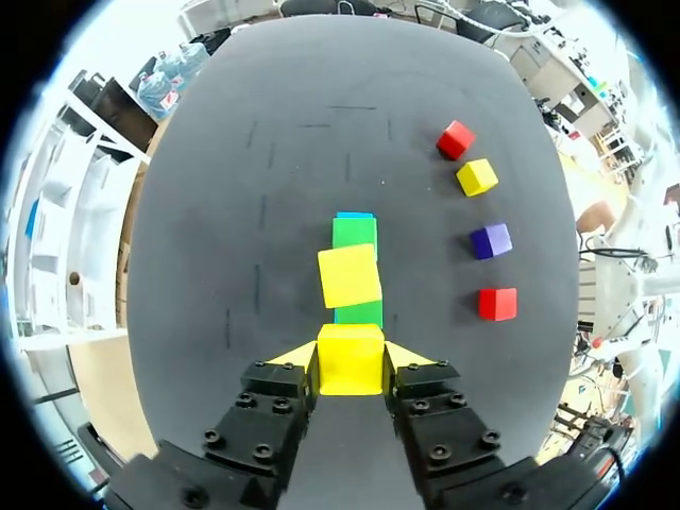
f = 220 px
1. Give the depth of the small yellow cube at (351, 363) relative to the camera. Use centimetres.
The small yellow cube at (351, 363) sits about 9.8 centimetres away.
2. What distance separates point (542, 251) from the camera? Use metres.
Around 0.216 metres.
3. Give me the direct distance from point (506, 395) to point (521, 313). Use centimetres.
Just about 10.8 centimetres.
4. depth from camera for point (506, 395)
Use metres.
Looks like 0.192 metres.
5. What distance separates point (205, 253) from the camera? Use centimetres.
It's about 20.0 centimetres away.
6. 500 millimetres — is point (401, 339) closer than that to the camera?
yes
